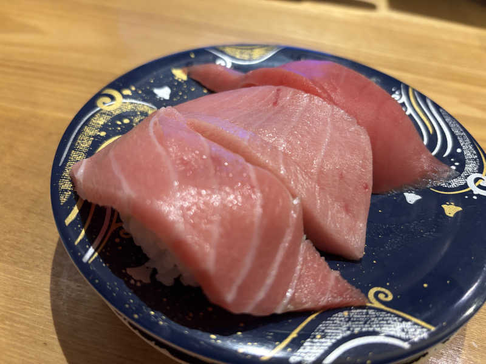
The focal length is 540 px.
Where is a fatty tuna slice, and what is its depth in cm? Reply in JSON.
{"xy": [214, 217], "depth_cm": 13.9}
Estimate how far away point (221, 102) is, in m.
0.179
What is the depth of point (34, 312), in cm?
16.0
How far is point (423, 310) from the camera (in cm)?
14.4
